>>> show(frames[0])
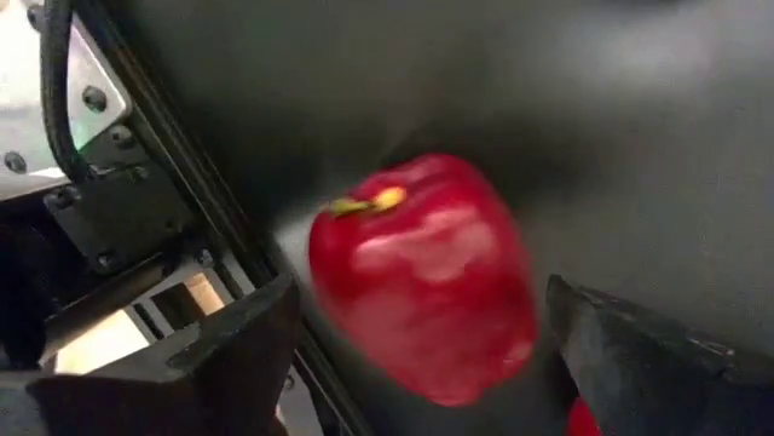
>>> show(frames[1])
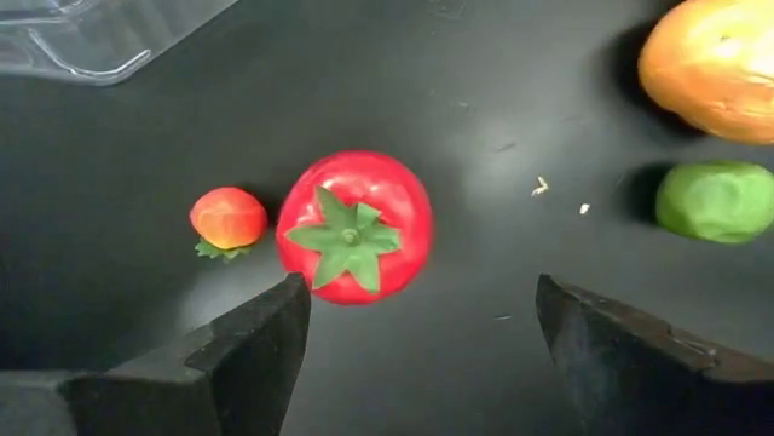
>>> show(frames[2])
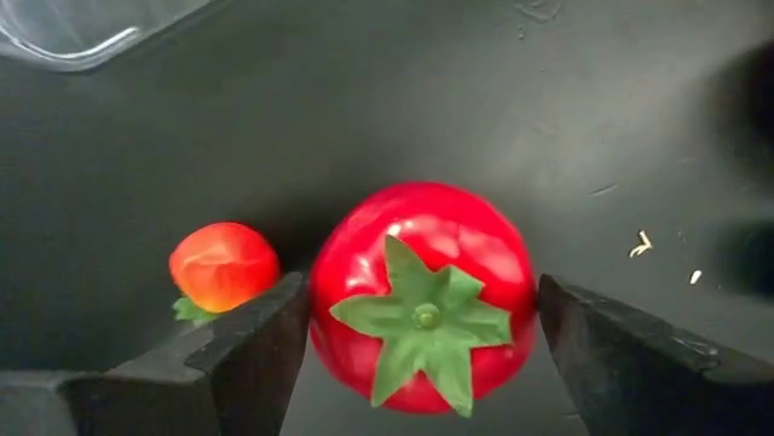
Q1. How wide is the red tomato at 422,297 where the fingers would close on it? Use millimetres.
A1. 59

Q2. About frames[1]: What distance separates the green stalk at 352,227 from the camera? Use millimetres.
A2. 153

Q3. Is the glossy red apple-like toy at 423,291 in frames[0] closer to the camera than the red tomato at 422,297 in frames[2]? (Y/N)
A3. N

